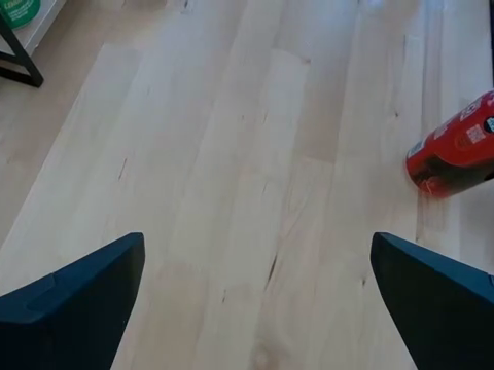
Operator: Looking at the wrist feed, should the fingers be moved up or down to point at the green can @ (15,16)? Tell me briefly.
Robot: Up, as the camera sees it.
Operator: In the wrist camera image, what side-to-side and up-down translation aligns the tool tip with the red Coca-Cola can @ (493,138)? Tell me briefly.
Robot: Just 20.0 centimeters to the right and 0.5 centimeters up.
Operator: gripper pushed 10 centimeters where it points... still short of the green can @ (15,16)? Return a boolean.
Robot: true
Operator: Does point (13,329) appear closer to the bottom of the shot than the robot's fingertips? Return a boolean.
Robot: True.
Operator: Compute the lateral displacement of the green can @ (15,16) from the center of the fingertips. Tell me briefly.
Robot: 19.6 centimeters to the left or so.
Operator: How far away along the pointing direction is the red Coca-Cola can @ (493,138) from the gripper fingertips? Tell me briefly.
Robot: Around 15.9 centimeters to go.
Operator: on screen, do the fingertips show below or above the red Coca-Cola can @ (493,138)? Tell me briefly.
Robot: In the photo, the fingertips are below the red Coca-Cola can @ (493,138).
